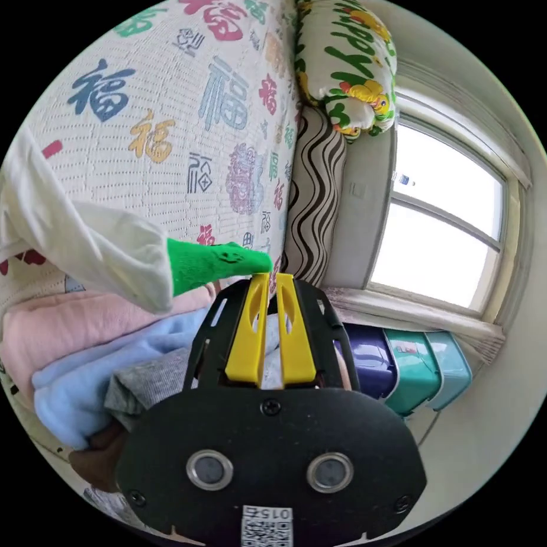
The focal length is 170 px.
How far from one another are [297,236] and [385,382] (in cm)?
83.7

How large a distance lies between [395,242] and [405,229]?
13.9 cm

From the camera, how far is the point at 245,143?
0.329 metres

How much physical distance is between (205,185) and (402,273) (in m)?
1.551

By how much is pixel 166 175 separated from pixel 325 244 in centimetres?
87.4

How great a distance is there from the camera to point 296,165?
686 millimetres

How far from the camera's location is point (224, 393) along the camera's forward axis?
46 millimetres

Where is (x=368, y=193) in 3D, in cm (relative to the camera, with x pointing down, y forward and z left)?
(-53.6, 94.6, -63.5)

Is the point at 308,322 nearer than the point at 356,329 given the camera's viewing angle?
Yes

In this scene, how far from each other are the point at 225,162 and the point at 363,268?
113.2cm

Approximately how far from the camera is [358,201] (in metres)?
0.977

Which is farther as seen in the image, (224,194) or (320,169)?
(320,169)

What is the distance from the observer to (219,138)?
25.0 centimetres

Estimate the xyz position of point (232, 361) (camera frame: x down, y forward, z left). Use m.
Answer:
(0.036, 0.062, 0.017)

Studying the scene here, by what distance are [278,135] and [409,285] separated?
151.8 cm

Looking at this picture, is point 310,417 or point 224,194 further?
point 224,194

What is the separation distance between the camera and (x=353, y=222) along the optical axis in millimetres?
1031

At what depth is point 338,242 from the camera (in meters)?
1.089

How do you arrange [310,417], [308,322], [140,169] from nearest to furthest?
[310,417], [308,322], [140,169]

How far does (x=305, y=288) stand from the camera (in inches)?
4.07

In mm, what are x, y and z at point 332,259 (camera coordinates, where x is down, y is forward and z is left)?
(-99, 1132, -414)

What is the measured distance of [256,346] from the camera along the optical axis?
2.72 inches

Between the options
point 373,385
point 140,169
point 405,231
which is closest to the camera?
point 140,169
